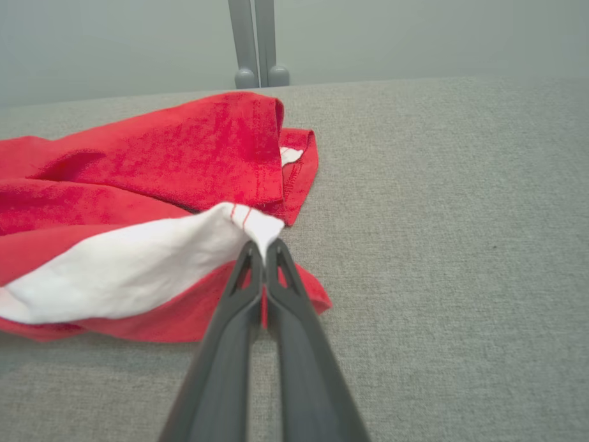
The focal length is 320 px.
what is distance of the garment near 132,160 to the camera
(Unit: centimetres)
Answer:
The depth is 19.3 cm.
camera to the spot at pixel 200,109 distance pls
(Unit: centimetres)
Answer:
It's roughly 19.9 cm from the lens.
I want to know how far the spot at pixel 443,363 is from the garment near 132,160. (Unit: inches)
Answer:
Around 8.6 in.
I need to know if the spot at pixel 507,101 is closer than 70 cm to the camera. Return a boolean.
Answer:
true
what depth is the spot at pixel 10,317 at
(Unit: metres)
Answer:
The depth is 0.116 m.
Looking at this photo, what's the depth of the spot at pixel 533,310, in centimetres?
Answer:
Roughly 19.9 cm from the viewpoint.
